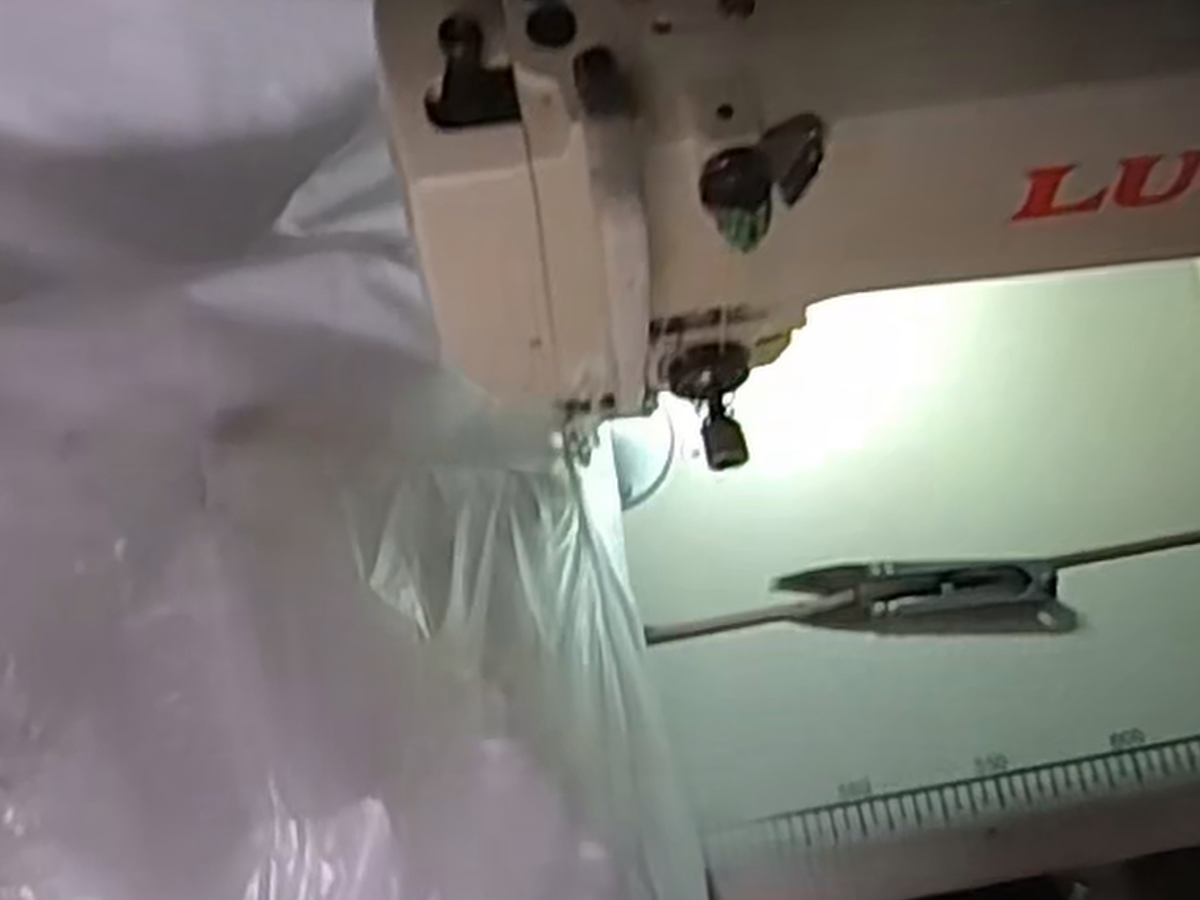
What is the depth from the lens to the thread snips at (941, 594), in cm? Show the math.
Edge pixels: (775, 590), (1058, 587)
Real size across the line of sight ≈ 10.6 cm
Size in pixels = √((1058 - 775)² + (590 - 587)²) = 283 px
Focal length ≈ 1250 px
Depth = focal length · real size / size in pixels = 1250 · 10.6 / 283 = 46.8 cm
